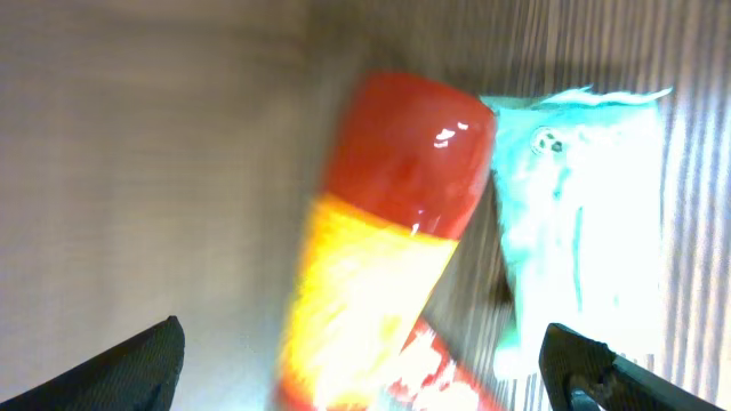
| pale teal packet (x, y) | 583,195 |
